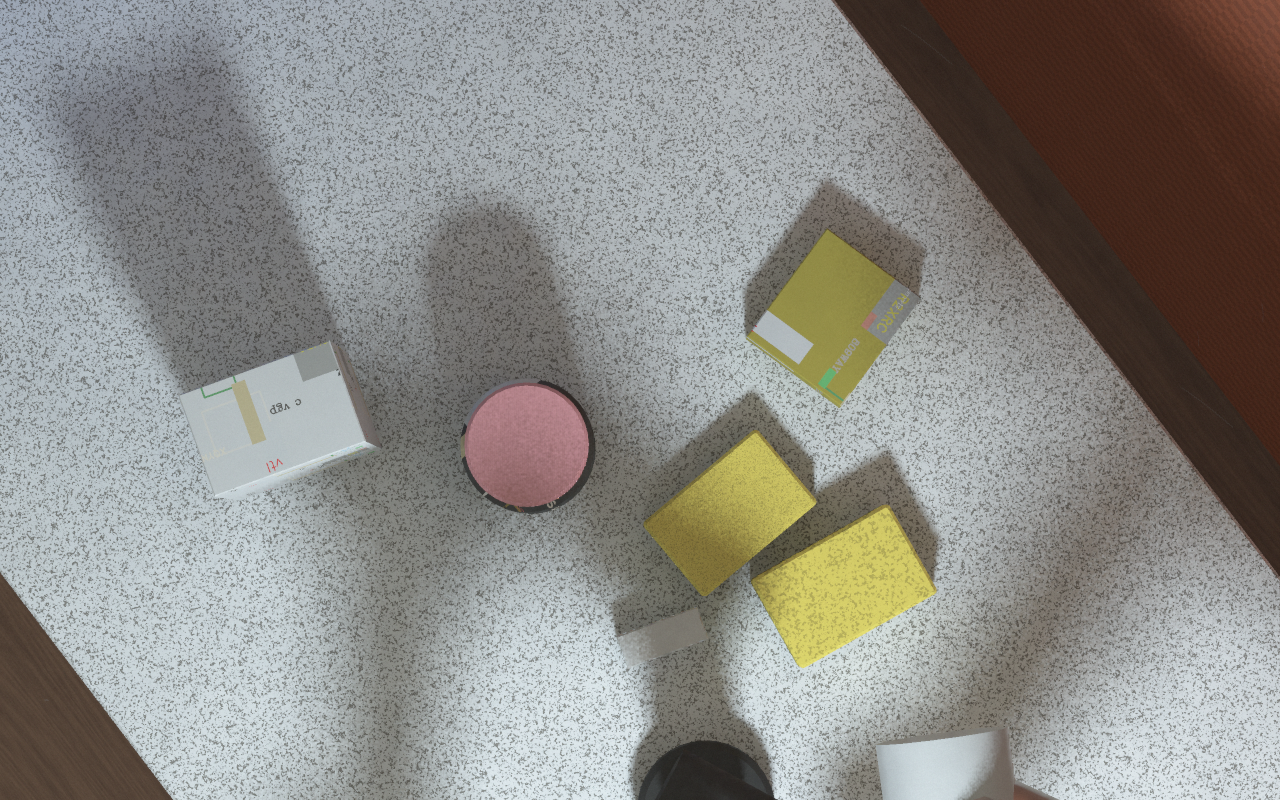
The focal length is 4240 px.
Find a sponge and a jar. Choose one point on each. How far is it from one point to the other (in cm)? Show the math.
Sponge: pixel (729, 513), depth ≈ 265.8 cm
Jar: pixel (528, 446), depth ≈ 258.0 cm
Gap across the image ≈ 13.1 cm
Depth gap = 265.8 - 258.0 = 7.8 cm
Distance = √(gap across the image² + depth gap²) = √(13.1² + 7.8²) = 15.2 cm
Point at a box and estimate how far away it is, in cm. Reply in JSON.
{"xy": [280, 421], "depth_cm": 253.0}
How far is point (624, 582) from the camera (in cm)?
268.5
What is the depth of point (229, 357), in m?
2.691
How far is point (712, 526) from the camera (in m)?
2.658
